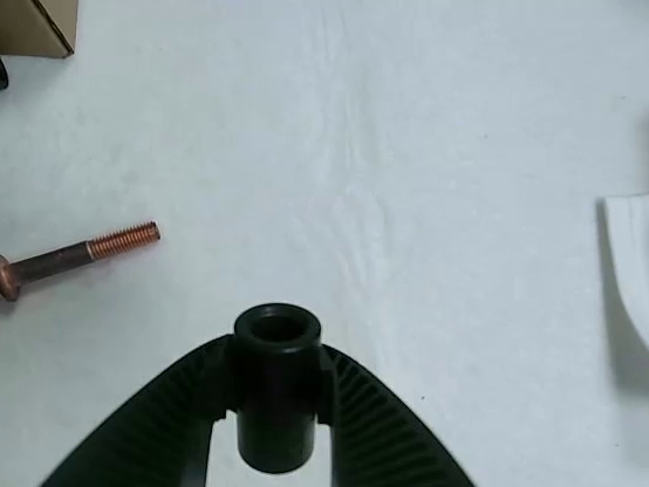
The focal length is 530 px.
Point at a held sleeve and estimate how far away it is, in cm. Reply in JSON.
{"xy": [279, 392], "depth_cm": 12.3}
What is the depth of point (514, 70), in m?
0.242
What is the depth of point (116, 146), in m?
0.235
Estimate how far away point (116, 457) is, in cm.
9.0
